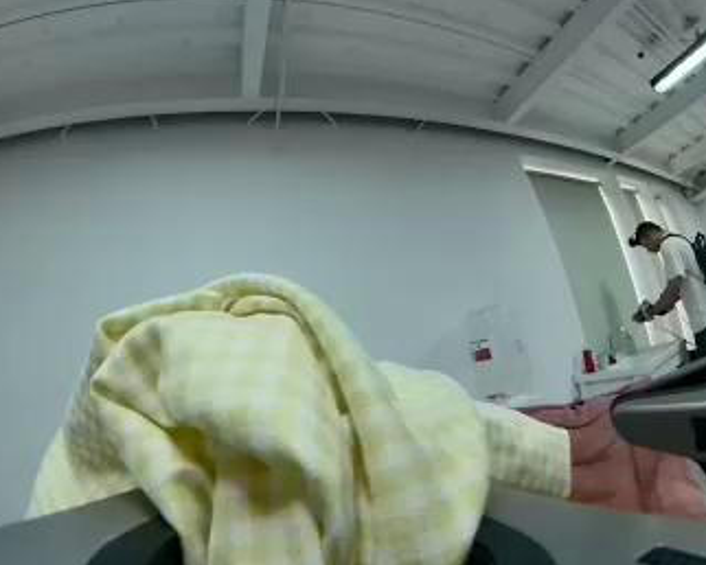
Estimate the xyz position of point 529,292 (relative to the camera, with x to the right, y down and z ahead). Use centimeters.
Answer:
(115.5, 5.4, 208.1)

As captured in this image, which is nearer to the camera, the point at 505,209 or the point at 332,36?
the point at 332,36

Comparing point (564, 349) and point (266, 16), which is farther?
point (564, 349)

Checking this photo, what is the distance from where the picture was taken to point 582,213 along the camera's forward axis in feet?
8.726

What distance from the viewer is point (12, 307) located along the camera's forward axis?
103.6 cm

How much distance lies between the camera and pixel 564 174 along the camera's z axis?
108.22 inches

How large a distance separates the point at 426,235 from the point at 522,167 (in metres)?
1.268

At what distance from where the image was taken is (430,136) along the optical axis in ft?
7.283

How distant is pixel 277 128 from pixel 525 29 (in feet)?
5.457

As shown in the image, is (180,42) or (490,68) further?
(490,68)

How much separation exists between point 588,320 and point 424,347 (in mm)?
1507

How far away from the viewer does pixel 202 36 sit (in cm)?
132.1

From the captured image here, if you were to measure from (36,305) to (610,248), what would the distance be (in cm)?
406.9

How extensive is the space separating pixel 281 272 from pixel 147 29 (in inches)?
53.73

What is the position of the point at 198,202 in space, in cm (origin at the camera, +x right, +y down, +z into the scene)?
(-75.8, -41.0, 151.4)

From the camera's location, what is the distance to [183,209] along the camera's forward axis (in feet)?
4.846

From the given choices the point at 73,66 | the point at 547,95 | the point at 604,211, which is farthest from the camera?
the point at 604,211

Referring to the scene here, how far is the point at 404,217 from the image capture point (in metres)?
1.904

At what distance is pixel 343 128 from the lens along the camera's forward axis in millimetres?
1978

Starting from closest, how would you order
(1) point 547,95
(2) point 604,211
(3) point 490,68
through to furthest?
(3) point 490,68, (1) point 547,95, (2) point 604,211

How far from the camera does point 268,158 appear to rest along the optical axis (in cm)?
173.0

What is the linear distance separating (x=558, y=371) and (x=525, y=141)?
1.890m

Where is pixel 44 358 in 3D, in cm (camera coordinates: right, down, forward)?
(-132.1, 31.6, 104.4)
